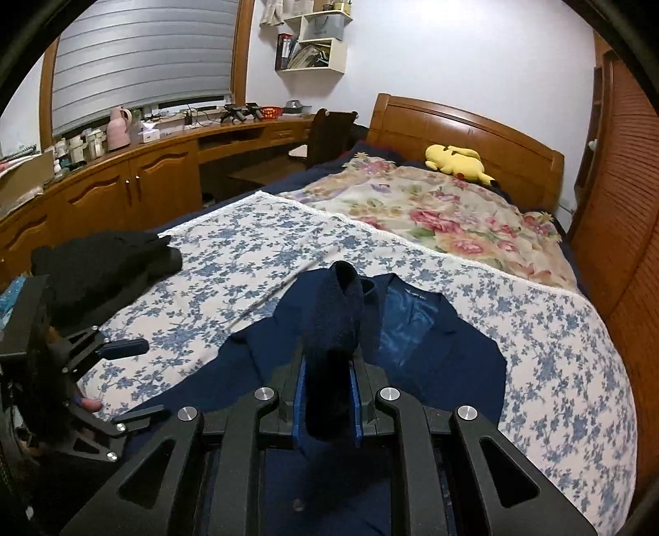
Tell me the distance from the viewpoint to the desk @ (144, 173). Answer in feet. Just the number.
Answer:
3.0
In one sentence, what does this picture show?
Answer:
A robot's black gripper holds dark navy clothing over a bed with floral covers, in a bedroom with wooden furniture and a window with closed blinds.
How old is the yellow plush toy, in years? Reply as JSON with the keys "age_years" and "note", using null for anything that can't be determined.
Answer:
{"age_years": null, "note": "The toy's age can't be told from the photo."}
